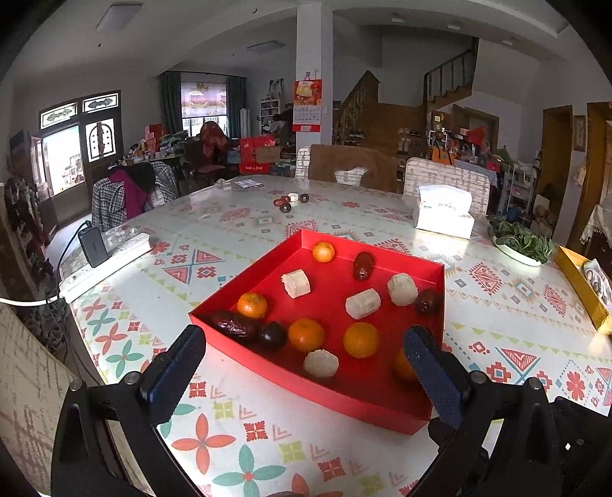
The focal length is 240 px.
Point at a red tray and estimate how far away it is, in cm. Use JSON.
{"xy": [364, 390], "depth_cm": 18.0}
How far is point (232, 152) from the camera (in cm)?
338.7
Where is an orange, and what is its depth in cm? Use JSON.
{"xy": [306, 335], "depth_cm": 20.9}
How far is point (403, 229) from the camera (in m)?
0.487
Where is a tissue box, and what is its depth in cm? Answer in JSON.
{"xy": [428, 218], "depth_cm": 46.4}
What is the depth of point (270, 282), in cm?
31.5
